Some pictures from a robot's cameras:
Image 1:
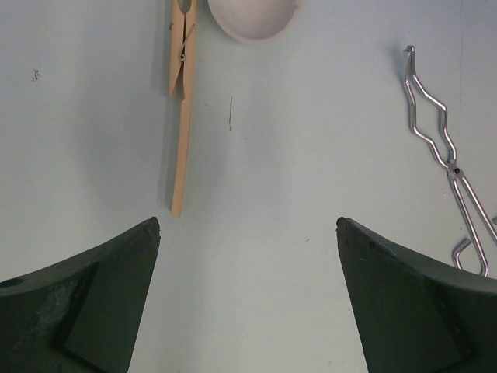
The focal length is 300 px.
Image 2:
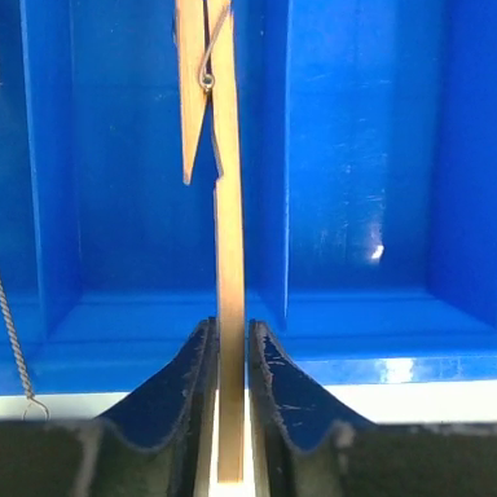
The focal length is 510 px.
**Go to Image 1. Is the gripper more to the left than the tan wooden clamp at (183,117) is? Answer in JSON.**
{"answer": false}

